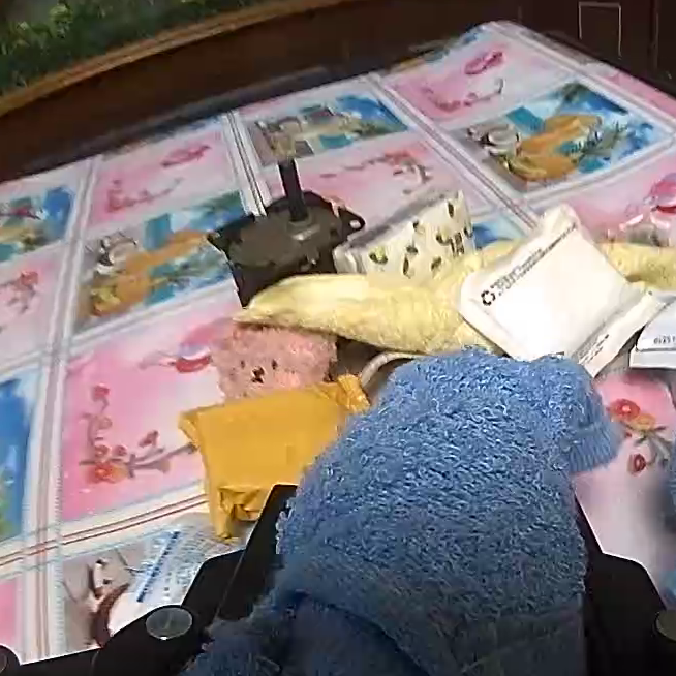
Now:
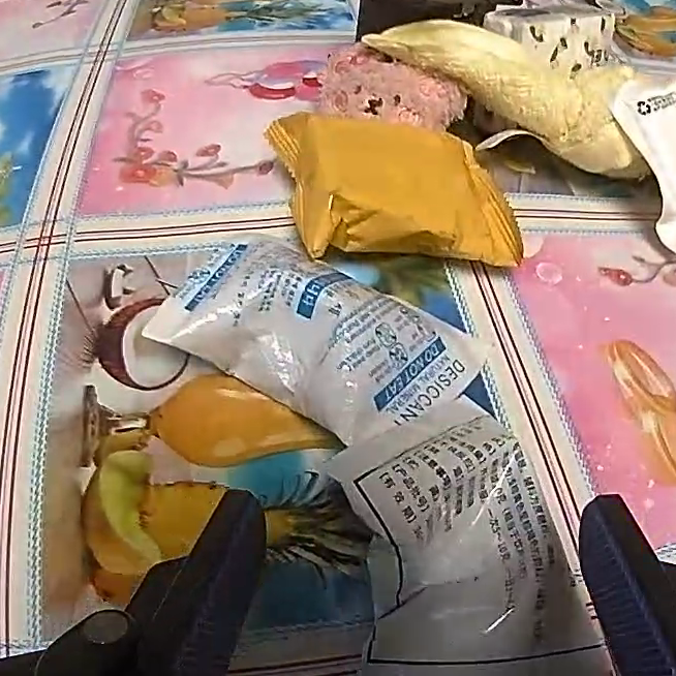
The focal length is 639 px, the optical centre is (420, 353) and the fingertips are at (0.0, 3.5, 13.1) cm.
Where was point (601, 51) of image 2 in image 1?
[457, 236]
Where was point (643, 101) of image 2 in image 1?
[486, 290]
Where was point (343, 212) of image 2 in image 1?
[234, 498]
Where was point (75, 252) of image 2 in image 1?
[64, 554]
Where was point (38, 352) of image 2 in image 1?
[52, 646]
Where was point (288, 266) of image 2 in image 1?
[206, 548]
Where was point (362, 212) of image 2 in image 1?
[248, 494]
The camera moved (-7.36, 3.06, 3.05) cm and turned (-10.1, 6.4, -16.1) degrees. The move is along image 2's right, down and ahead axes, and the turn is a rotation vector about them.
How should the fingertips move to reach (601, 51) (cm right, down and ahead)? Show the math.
Same point in image 1: (457, 236)
Lens distortion: too large to triangulate
Depth ≈ 25.8 cm
Right of the camera ≈ 8.2 cm
Down from the camera ≈ -13.7 cm
From the fingertips = (right, down, depth) − fingertips = (8.2, -13.7, 25.8) − (0.0, 3.5, 13.1) = (8.2, -17.2, 12.7) cm
Would the fingertips close on that exact spot? no
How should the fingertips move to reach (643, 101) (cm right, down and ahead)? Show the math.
Same point in image 1: (486, 290)
Lens distortion: too large to triangulate
Depth ≈ 21.8 cm
Right of the camera ≈ 8.4 cm
Down from the camera ≈ -9.5 cm
From the fingertips = (right, down, depth) − fingertips = (8.4, -9.5, 21.8) − (0.0, 3.5, 13.1) = (8.4, -13.0, 8.7) cm
Would the fingertips close on that exact spot? no
